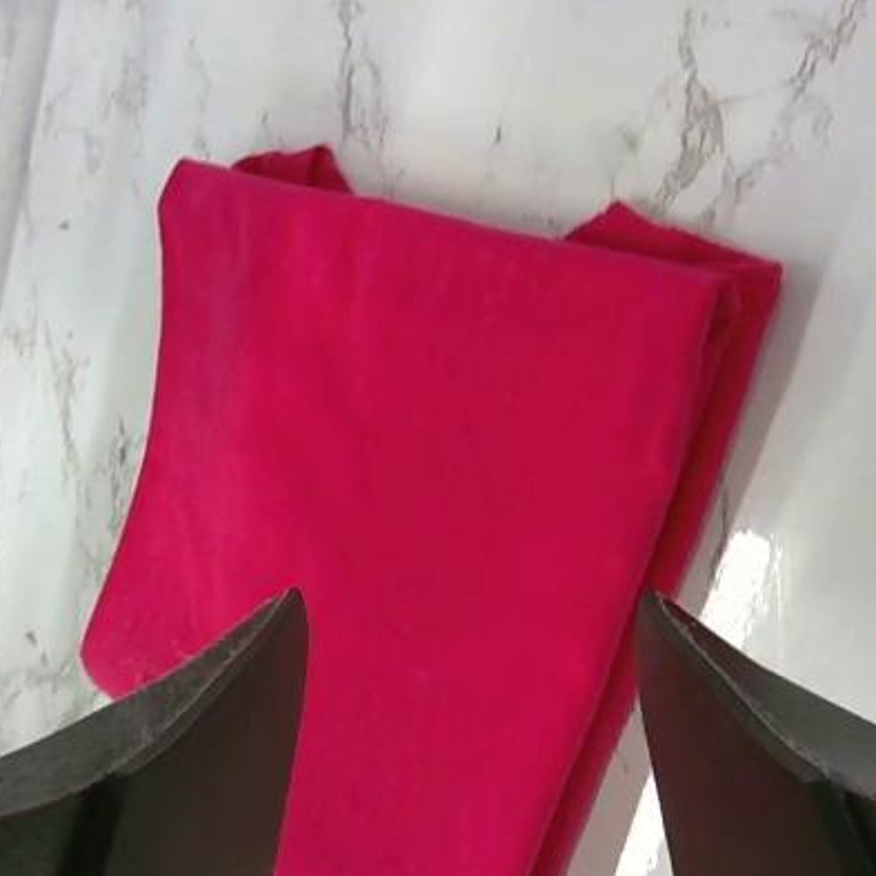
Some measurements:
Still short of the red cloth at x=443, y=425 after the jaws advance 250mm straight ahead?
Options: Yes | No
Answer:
No
